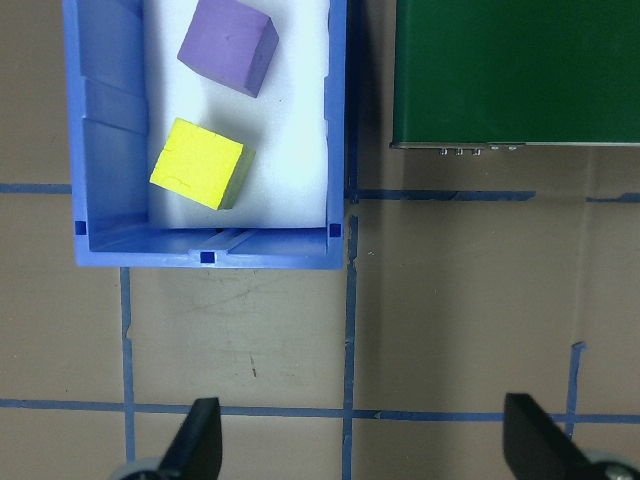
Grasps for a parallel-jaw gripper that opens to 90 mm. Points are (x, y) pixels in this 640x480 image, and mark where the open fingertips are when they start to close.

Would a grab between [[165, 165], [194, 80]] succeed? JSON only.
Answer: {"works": false, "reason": "finger_hits_object"}

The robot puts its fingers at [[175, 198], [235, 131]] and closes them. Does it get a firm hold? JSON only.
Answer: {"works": true}

